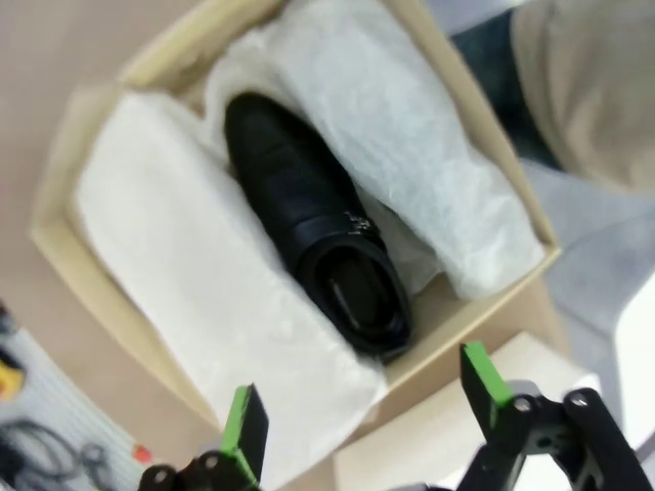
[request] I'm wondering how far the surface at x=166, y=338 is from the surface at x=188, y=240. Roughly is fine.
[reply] From the surface at x=188, y=240 to the surface at x=166, y=338 it is 145 mm.
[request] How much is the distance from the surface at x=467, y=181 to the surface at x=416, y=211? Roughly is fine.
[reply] distance from the surface at x=467, y=181 to the surface at x=416, y=211 is roughly 50 mm
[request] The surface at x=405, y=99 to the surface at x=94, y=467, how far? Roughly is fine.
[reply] From the surface at x=405, y=99 to the surface at x=94, y=467 it is 880 mm.
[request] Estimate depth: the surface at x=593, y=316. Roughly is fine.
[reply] The surface at x=593, y=316 appears at a camera distance of 1518 mm.
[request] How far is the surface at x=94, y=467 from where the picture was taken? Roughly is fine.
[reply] The image puts the surface at x=94, y=467 at a depth of 594 mm.
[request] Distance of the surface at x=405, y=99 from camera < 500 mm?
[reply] yes
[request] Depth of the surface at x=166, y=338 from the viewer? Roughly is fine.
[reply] The surface at x=166, y=338 is at a depth of 362 mm.
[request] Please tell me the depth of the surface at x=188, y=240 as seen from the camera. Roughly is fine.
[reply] Seen from the camera, the surface at x=188, y=240 lies at a depth of 278 mm.
